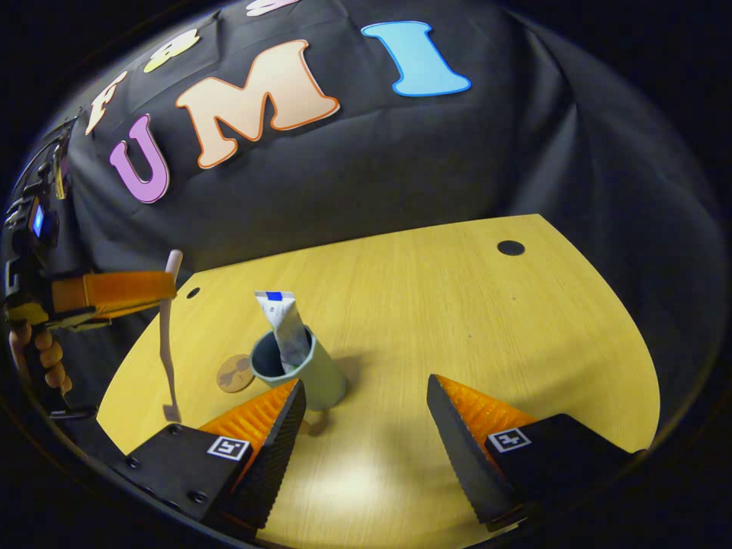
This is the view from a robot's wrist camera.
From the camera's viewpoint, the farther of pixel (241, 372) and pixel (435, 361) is pixel (241, 372).
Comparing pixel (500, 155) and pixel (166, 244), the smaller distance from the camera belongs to pixel (500, 155).
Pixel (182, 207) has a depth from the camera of 54 centimetres.
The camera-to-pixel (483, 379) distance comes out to 22 centimetres.
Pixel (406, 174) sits 48 centimetres from the camera.
